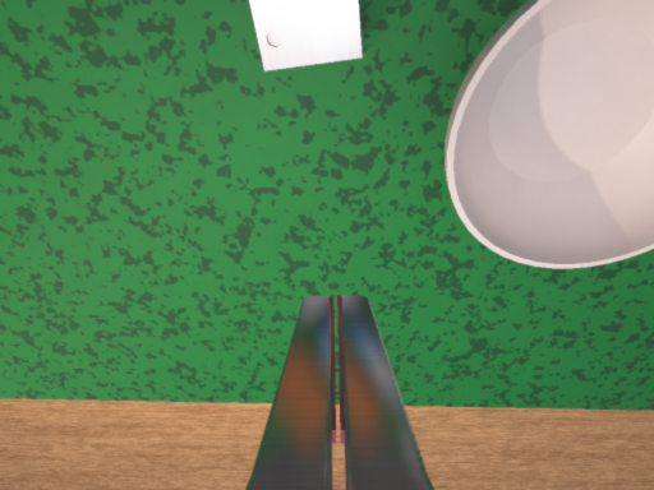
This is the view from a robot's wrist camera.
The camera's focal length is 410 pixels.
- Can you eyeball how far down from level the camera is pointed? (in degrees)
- 54 degrees
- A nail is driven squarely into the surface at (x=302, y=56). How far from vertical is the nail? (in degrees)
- 0 degrees
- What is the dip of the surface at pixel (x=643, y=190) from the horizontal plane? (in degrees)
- 50 degrees
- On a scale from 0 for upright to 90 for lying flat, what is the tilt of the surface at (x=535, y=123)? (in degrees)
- 90 degrees
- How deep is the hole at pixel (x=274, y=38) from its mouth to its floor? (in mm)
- 4 mm
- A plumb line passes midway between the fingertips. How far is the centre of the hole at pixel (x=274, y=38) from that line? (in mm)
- 45 mm
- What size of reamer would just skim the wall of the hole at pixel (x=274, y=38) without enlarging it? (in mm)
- 9 mm
